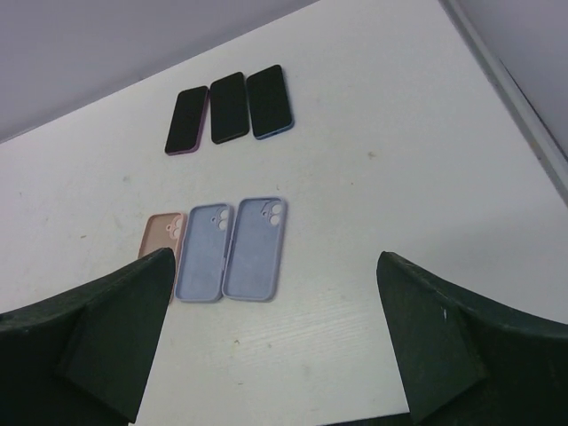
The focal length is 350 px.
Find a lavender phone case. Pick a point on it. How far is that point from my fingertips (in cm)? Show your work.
Where the fingertips would meet: pixel (275, 255), depth ≈ 14.9 cm
Lavender phone case: pixel (253, 262), depth ≈ 48.2 cm
Forward = object depth − fingertip depth = 48.2 − 14.9 = 33.3 cm
Right of the fingertips ≈ -3.7 cm
Down from the fingertips ≈ 5.1 cm
Distance = √(forward² + right² + down²) = √(33.3² + (-3.7)² + 5.1²) = 33.9 cm
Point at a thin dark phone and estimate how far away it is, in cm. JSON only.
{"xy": [184, 135], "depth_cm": 63.4}
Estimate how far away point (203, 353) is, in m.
0.46
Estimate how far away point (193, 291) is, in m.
0.50
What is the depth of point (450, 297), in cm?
9.1
